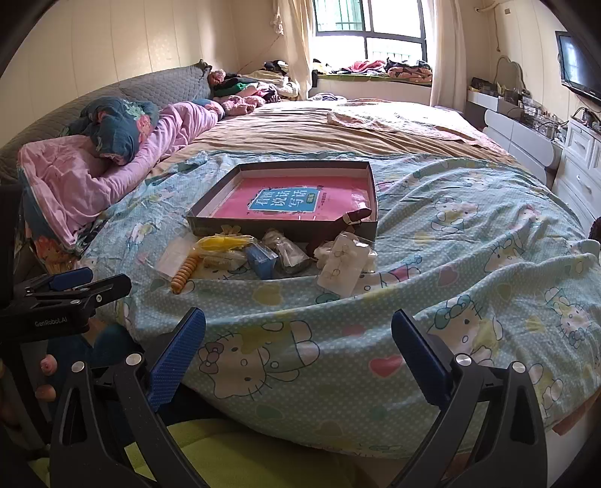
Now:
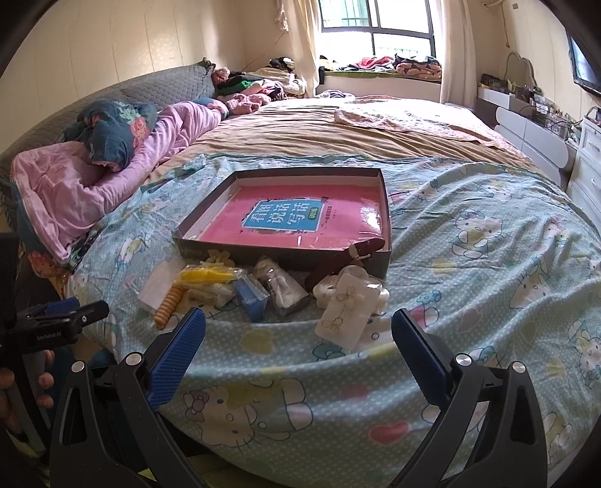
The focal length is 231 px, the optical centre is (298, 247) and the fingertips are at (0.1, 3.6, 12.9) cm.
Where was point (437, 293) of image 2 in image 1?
[418, 257]
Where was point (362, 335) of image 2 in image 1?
[356, 285]
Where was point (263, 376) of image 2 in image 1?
[275, 317]
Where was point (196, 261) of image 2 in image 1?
[210, 235]
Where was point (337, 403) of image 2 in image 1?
[339, 339]
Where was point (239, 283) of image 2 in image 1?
[251, 248]
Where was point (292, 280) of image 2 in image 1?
[296, 246]
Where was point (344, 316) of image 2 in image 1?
[341, 268]
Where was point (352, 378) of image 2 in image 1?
[351, 319]
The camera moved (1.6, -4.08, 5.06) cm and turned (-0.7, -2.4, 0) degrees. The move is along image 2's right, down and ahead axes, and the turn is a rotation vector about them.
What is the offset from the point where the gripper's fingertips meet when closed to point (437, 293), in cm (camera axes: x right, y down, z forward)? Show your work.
Match in image 1: (418, 257)
Lens distortion: too large to triangulate
Estimated depth ≈ 21.7 cm
Right of the camera ≈ 15.2 cm
Down from the camera ≈ 5.1 cm
Offset = (right, down, depth) − fingertips = (15.2, 5.1, 21.7) − (0.1, 3.6, 12.9) = (15.1, 1.5, 8.8) cm
If I closed now, would that point be between the fingertips? no
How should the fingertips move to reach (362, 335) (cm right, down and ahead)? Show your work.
Match in image 1: (356, 285)
Lens distortion: too large to triangulate
Estimated depth ≈ 20.1 cm
Right of the camera ≈ 6.1 cm
Down from the camera ≈ 8.3 cm
Offset = (right, down, depth) − fingertips = (6.1, 8.3, 20.1) − (0.1, 3.6, 12.9) = (6.0, 4.7, 7.2) cm
If I closed now, would that point be between the fingertips? no
